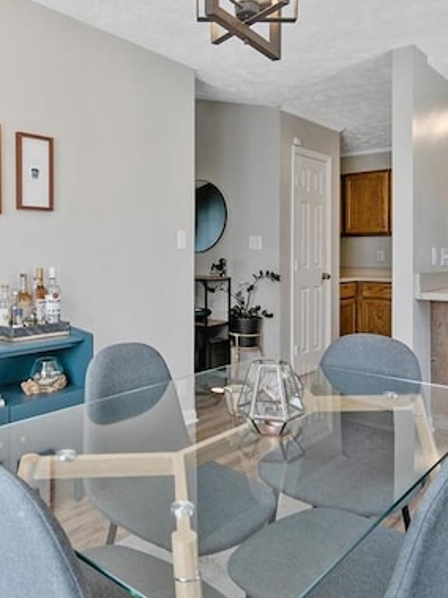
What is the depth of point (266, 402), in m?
1.74
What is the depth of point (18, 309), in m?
2.50
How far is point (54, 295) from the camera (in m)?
2.59
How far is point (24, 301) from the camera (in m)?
2.57
